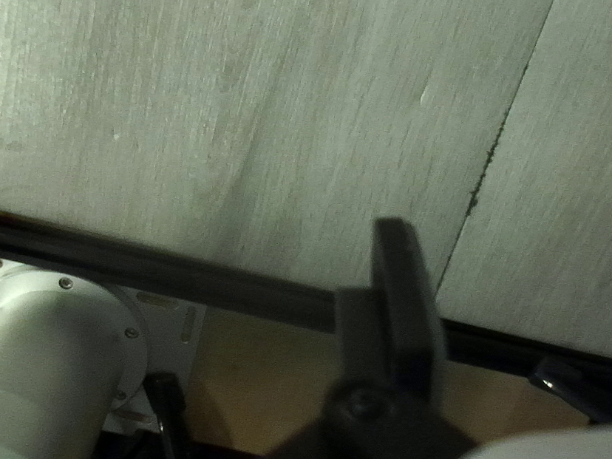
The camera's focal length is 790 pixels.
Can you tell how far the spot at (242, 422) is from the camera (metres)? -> That's 0.597 m.
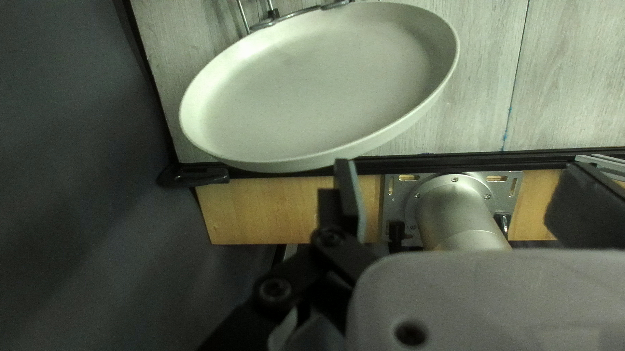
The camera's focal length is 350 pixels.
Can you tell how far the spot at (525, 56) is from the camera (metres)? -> That's 0.415 m.
